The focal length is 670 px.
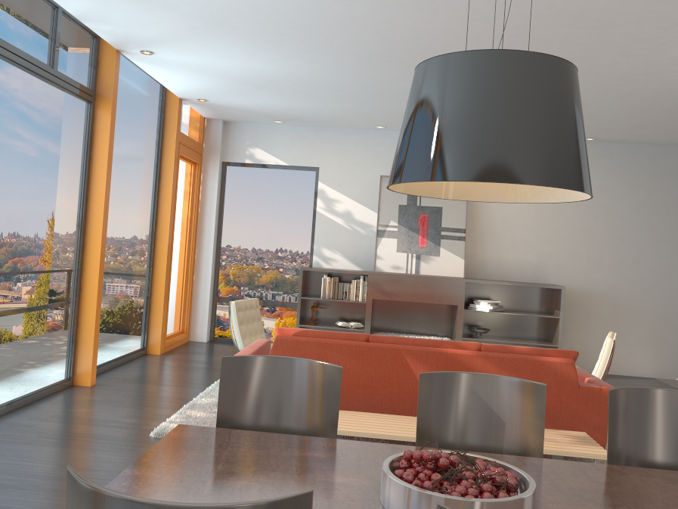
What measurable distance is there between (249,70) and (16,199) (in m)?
2.65

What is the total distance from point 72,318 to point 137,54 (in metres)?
2.56

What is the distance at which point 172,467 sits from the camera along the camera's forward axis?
207 centimetres

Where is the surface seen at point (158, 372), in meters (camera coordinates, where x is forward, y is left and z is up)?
(7.07, 1.91, -1.24)

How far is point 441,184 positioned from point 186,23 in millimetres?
3870

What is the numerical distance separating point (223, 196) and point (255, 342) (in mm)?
4598

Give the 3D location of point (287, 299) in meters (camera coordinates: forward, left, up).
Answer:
(9.56, 0.73, -0.63)

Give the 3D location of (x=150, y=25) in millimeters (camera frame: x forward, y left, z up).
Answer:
(5410, 1542, 1877)

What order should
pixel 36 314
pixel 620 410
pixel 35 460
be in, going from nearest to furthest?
pixel 620 410
pixel 35 460
pixel 36 314

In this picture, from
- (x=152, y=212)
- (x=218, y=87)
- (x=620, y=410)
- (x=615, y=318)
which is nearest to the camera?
(x=620, y=410)

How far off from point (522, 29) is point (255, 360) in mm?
3537

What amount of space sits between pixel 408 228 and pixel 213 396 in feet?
13.4

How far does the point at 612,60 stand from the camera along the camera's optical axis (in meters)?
5.57

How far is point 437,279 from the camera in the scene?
8676mm

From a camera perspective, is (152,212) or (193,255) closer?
(152,212)

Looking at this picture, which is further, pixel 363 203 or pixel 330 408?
pixel 363 203

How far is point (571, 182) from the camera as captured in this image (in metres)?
1.69

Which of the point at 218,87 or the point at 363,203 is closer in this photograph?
the point at 218,87

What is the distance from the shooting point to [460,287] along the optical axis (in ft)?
28.4

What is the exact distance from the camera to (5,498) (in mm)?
3493

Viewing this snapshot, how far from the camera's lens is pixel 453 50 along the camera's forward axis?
557 centimetres

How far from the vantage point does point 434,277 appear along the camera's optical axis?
8682 mm

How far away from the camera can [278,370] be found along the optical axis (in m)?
2.72
